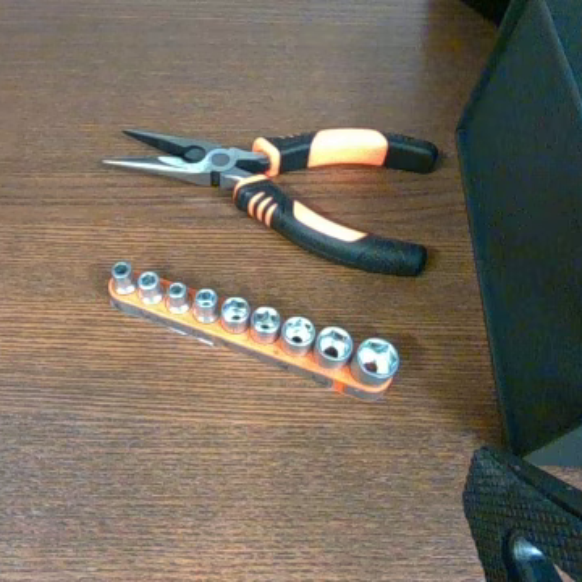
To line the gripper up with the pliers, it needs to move 0.6 cm to the left.
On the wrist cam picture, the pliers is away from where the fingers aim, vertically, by 1.4 cm up.
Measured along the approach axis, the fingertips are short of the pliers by 19.1 cm.
